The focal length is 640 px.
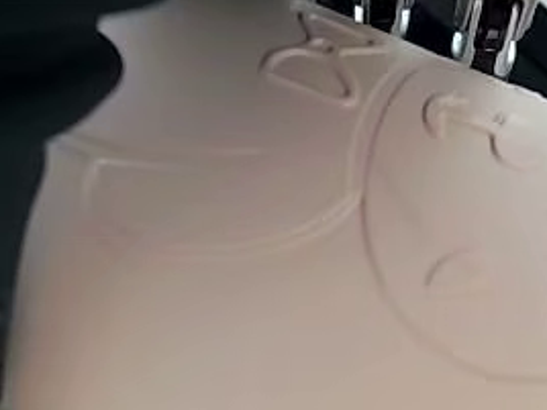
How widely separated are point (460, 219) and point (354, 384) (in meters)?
0.026

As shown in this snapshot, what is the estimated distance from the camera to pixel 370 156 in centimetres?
9.0

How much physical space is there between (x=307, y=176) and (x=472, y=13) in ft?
0.205

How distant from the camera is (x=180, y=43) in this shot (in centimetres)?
9.7

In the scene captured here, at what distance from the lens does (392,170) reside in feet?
0.291

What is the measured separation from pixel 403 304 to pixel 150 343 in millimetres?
33

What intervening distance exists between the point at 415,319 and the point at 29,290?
5.1 cm

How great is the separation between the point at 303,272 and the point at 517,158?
3.4 centimetres

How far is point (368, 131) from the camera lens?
3.59 inches

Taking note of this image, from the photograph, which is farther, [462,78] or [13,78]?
[462,78]

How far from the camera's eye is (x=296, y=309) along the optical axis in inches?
3.30

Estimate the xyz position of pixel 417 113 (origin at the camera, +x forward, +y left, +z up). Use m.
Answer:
(0.092, -0.021, 0.013)

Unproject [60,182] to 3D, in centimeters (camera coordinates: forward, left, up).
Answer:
(9.2, 2.9, 0.3)

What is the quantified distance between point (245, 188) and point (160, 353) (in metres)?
0.024

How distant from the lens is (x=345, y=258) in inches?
3.35

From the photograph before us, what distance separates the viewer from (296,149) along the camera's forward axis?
91 mm

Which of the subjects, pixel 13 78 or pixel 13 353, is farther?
pixel 13 353

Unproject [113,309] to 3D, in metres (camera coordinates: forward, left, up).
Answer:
(0.087, 0.021, -0.013)

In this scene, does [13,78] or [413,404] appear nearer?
[13,78]

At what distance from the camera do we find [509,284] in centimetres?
8.2

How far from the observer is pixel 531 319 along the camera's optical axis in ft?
0.265
